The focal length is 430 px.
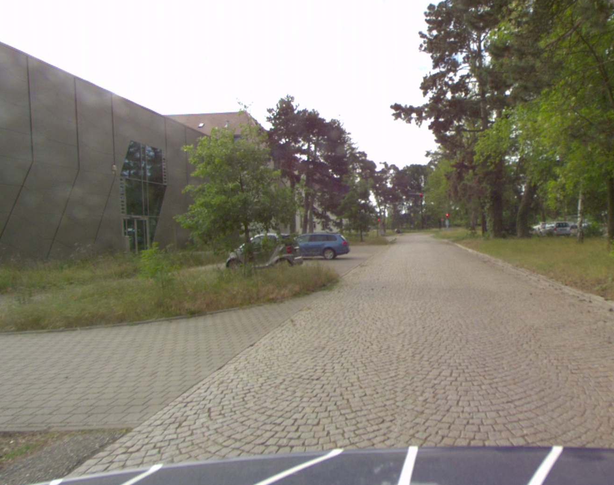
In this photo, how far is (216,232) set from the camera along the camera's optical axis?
13360mm

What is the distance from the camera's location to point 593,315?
6.68m

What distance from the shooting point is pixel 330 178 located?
53.3 metres

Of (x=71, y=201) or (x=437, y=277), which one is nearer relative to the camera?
(x=437, y=277)

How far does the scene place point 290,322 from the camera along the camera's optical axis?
853 cm

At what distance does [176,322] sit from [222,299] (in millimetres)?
1313

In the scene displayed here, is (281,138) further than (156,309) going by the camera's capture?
Yes

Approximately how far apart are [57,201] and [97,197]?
2.71m

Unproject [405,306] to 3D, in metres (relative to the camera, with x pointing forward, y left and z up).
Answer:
(8.77, -2.15, -1.34)

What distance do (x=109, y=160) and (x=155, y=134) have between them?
511cm

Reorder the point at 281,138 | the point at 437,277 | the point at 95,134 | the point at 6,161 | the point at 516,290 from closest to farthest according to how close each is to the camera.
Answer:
the point at 516,290
the point at 437,277
the point at 6,161
the point at 95,134
the point at 281,138

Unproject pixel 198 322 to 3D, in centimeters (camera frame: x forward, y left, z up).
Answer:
(901, 190, -153)

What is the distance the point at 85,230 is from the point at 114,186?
138 inches

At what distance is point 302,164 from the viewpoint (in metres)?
59.4

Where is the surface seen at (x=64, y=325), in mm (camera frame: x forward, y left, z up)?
(8658, 3920, -1411)

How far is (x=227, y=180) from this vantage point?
13434mm

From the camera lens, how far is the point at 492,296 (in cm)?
908

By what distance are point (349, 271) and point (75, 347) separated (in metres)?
11.3

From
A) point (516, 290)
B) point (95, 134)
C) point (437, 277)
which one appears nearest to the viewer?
point (516, 290)

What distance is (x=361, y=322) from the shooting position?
25.3ft

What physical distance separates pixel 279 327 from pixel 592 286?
6.73m

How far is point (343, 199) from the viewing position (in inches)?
2108

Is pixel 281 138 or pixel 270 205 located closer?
pixel 270 205
